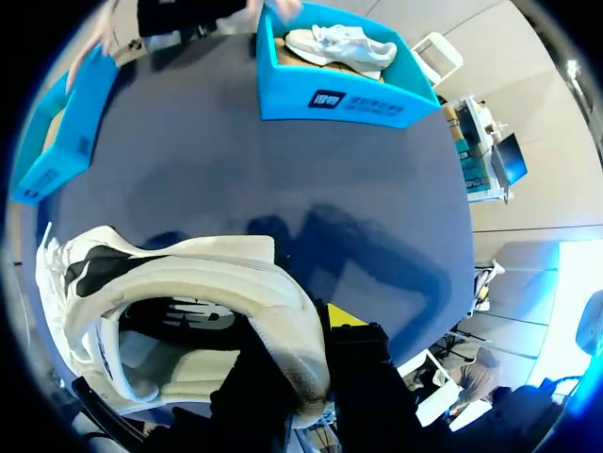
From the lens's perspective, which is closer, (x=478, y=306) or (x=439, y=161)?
(x=439, y=161)

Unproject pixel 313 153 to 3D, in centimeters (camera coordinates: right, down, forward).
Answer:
(-0.3, -14.9, 35.6)

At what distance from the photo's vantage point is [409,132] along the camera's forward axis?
1.496 ft

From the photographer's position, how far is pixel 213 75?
0.284m

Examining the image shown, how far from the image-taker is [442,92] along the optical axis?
1570 millimetres

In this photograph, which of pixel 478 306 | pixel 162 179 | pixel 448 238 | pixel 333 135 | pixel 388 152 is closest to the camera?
pixel 162 179

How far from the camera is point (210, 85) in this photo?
284mm

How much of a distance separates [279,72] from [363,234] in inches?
12.70

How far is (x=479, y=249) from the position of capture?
5.012 feet

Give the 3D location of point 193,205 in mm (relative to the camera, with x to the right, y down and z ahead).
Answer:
(-200, -44, 282)

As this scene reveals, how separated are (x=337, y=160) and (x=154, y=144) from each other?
0.363m

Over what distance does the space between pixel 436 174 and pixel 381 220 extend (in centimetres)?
27.6

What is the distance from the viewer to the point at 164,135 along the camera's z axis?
25.7cm

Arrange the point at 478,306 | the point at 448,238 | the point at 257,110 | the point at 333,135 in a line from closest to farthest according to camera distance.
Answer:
the point at 257,110 < the point at 333,135 < the point at 448,238 < the point at 478,306

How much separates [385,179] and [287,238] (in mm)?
253

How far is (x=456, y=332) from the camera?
4.200 ft

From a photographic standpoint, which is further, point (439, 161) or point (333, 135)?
point (439, 161)

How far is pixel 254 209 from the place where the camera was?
0.318 meters

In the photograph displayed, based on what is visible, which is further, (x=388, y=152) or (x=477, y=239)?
(x=477, y=239)

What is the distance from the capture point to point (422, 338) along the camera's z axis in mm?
457

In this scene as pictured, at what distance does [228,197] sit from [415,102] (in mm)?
406

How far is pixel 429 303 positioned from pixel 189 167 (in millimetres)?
642

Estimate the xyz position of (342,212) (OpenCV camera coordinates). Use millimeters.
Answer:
(52, -37, 373)
